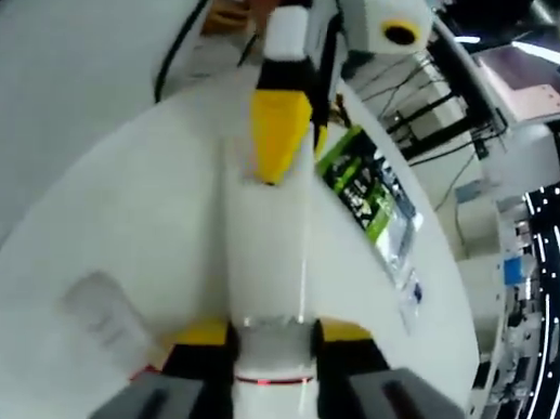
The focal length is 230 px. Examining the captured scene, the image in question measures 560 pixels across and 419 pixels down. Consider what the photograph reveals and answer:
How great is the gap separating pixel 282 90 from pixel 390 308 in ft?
0.73

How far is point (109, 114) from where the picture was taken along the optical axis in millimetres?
113

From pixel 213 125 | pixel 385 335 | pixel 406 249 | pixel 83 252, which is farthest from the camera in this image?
pixel 406 249

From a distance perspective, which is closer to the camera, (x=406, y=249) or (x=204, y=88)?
(x=204, y=88)

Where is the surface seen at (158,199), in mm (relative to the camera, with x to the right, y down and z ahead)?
(-72, -7, 121)

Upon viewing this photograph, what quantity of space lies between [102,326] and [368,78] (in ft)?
5.76

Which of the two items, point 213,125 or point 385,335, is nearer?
point 213,125

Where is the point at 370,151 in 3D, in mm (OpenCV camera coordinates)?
(108, -71, 249)

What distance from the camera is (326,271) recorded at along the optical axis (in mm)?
170

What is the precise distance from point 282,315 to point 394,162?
272 millimetres

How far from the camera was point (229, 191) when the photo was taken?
0.12 meters

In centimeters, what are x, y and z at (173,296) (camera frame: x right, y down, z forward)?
(-6.0, 4.8, 11.0)

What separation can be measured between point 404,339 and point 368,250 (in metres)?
0.13

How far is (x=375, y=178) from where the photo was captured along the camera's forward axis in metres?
0.24

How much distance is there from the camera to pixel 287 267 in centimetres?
10.8

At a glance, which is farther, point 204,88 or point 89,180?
point 204,88

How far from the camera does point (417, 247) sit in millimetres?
262

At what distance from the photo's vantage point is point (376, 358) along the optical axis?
0.06 meters

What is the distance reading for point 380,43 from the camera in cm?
12.0

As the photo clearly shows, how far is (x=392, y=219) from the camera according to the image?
0.23 m

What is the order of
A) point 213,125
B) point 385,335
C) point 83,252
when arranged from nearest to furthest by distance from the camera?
point 83,252, point 213,125, point 385,335

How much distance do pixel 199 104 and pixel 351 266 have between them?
0.599ft

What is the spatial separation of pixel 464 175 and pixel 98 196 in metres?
2.03
